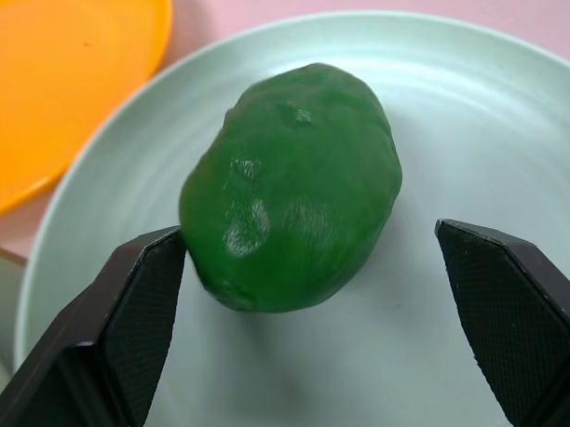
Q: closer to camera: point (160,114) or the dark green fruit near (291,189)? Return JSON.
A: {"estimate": "dark green fruit near (291,189)"}
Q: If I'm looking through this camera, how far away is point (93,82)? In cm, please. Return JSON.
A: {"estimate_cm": 16.7}
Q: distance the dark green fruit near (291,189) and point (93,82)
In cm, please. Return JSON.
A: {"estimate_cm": 13.7}
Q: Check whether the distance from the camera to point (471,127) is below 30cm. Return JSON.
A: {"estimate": true}
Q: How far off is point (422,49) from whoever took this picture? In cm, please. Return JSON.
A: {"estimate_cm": 14.9}
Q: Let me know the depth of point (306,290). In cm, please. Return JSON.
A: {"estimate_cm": 8.3}
